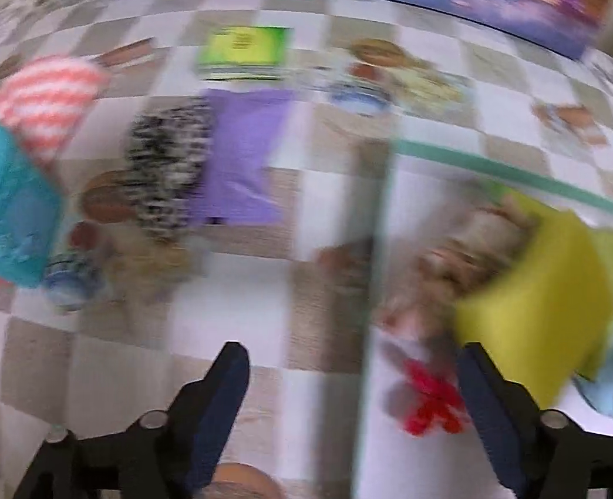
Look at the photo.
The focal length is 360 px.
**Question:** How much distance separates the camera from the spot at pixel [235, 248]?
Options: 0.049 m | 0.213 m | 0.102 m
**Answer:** 0.213 m

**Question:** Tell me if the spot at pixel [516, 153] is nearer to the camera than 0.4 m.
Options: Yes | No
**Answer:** Yes

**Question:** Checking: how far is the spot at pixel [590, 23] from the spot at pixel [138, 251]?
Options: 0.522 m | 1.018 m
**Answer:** 0.522 m

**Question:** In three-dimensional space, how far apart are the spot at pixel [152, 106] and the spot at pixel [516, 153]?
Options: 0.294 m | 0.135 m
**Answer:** 0.294 m

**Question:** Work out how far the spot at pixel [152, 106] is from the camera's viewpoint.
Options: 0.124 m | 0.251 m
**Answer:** 0.251 m

